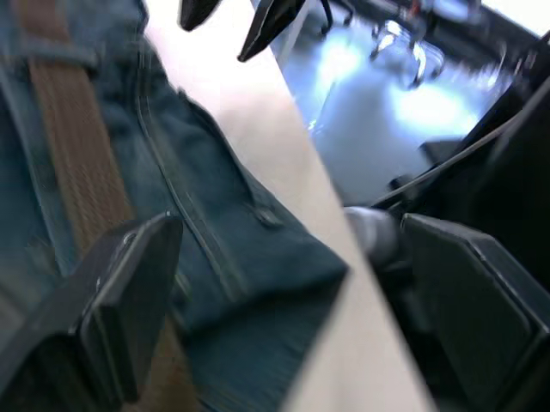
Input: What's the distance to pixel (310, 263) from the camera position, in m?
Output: 0.207 m
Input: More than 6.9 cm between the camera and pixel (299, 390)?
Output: Yes
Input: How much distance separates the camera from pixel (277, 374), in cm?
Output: 16.7 cm
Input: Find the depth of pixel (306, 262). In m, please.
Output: 0.206 m
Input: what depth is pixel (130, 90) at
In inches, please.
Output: 10.0 in
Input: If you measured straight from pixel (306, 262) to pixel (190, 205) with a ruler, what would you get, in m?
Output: 0.080 m
